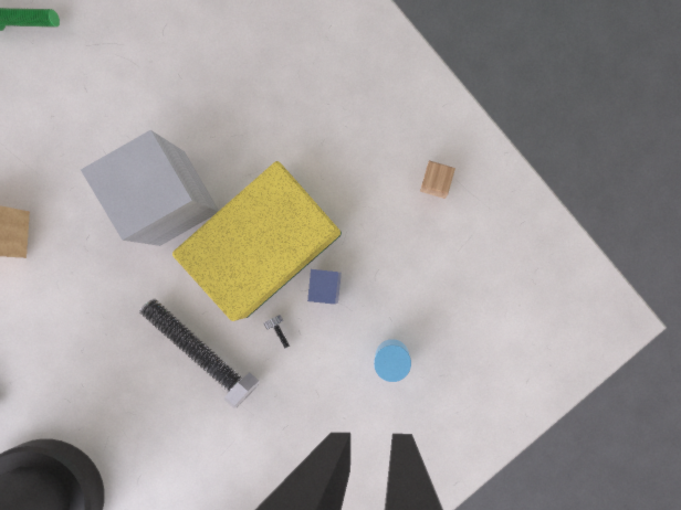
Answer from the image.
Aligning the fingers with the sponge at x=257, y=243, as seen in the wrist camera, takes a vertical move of 7.8 cm up.
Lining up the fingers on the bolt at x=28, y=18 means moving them 26.4 cm left and 24.3 cm up.
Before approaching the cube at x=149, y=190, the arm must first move 15.9 cm left and 11.2 cm up.
